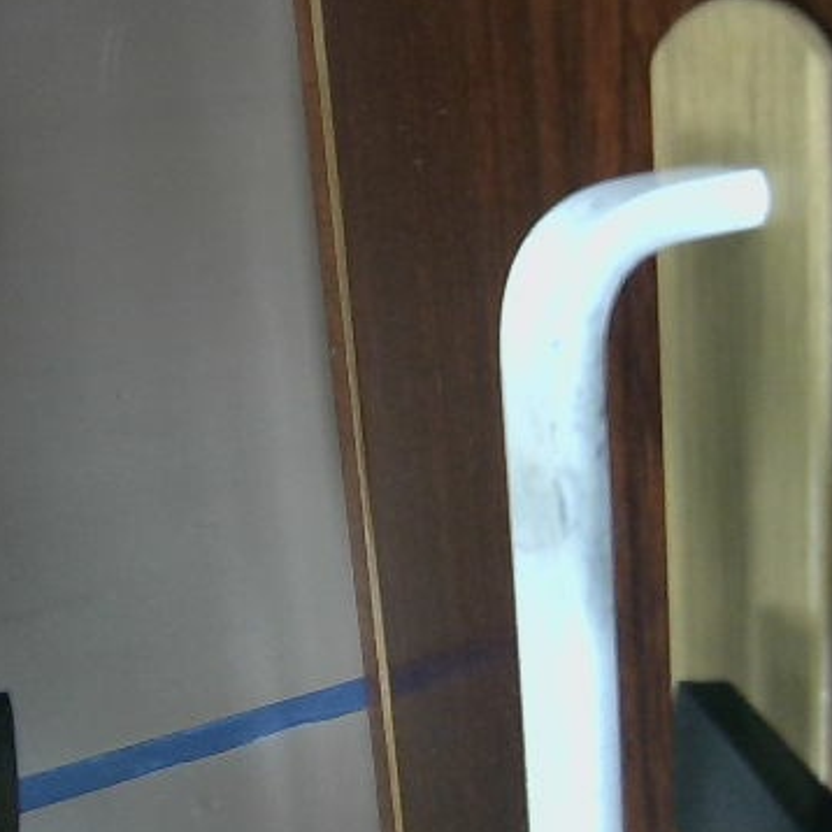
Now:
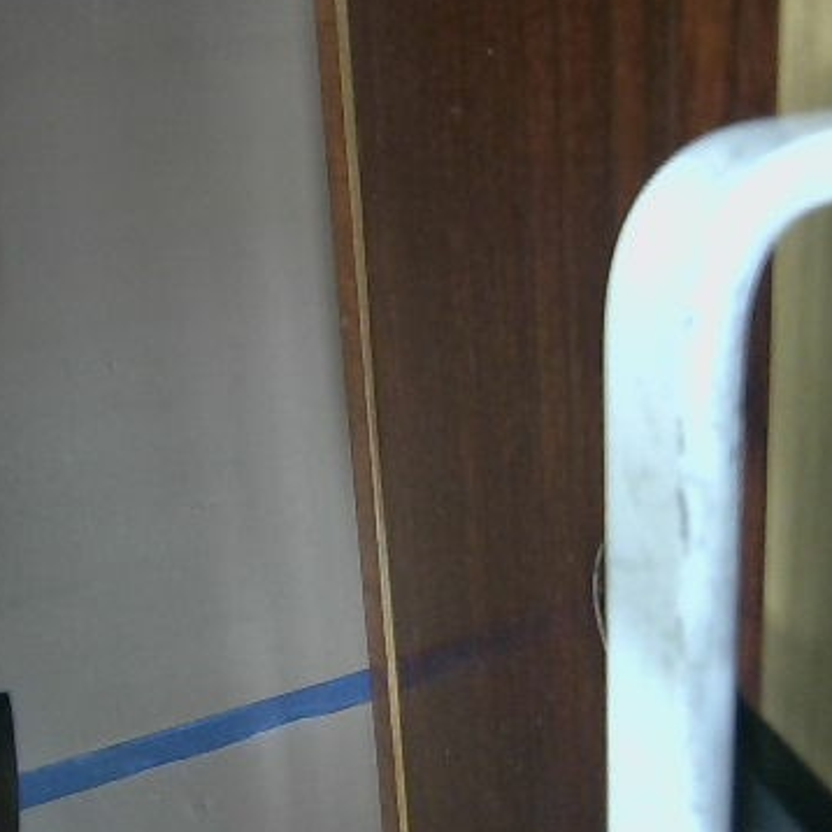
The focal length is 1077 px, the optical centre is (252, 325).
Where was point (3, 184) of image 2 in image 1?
[20, 233]
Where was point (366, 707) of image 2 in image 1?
[361, 714]
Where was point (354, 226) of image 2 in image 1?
[338, 266]
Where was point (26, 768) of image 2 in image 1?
[38, 768]
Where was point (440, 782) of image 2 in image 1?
[429, 781]
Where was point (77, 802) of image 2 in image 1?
[92, 801]
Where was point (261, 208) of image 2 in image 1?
[254, 250]
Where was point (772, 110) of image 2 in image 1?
[652, 165]
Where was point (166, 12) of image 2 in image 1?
[164, 78]
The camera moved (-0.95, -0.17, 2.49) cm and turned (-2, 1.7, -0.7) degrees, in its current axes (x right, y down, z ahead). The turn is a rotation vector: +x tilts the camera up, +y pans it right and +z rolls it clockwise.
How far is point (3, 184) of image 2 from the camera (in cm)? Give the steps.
In image 1: (20, 233)
Lens distortion: small
With the camera's turn undone = (20, 233) rotated by (2, -1.7, 0.7) degrees = (-13, 191)
Disparity in x = -13 - 3 = -16 px
Pixels from centre = -13 - 252 = -265 px
Depth = (focal length × move right - pixels from centre × move ahead) / disparity = (1077 × (-0.95) - (-265) × 2.49) / (-16) = (-1023.15 - (-659.85)) / (-16) = -363.3 / (-16) = 22.7 cm
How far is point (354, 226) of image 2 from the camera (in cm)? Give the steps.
In image 1: (338, 266)
Lens distortion: small
With the camera's turn undone = (338, 266) rotated by (2, -1.7, 0.7) degrees = (307, 229)
Disparity in x = 307 - 354 = -47 px
Pixels from centre = 307 - 252 = 55 px
Depth = (focal length × move right - pixels from centre × move ahead) / disparity = (1077 × (-0.95) - 55 × 2.49) / (-47) = (-1023.15 - 136.95) / (-47) = -1160.1 / (-47) = 24.7 cm
